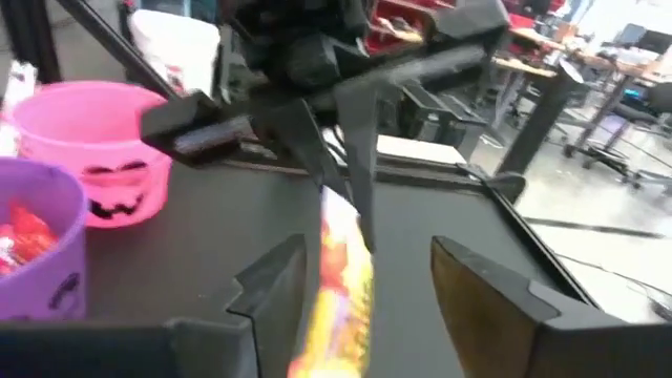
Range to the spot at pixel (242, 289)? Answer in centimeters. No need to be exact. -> 7 centimeters.
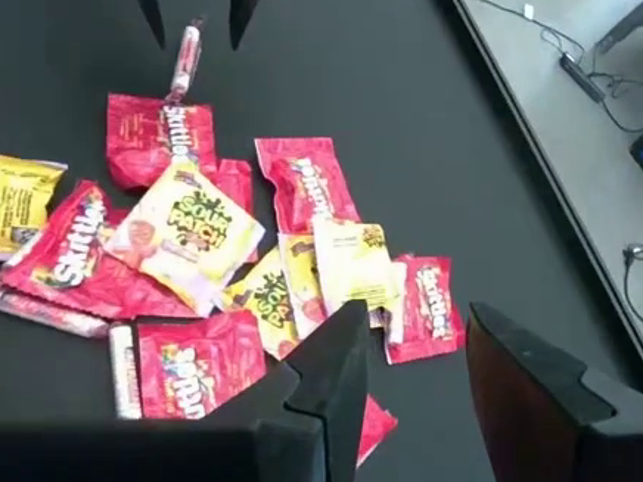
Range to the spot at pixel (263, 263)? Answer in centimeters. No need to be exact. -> 35 centimeters.
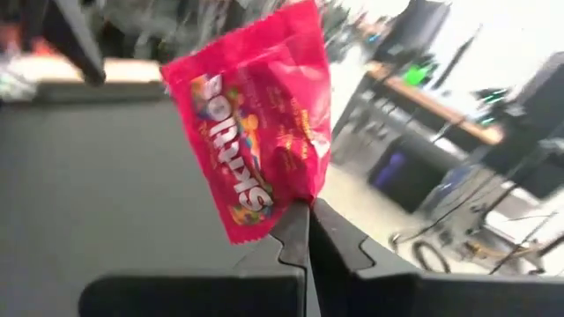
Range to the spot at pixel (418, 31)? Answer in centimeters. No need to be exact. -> 301 centimeters.
